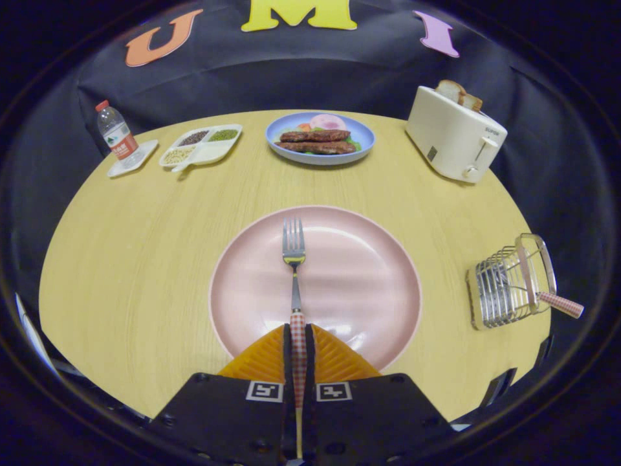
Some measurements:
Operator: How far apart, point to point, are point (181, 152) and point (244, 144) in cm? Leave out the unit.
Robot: 13
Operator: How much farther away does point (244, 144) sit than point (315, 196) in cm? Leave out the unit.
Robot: 8
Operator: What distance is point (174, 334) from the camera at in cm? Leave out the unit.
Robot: 16
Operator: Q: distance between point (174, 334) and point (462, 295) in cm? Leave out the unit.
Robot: 34
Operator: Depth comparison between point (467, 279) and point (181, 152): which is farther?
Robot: point (181, 152)
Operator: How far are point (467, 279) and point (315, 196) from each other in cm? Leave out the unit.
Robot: 25
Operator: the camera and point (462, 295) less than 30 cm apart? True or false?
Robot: True.
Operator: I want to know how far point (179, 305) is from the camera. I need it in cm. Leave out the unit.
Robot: 18
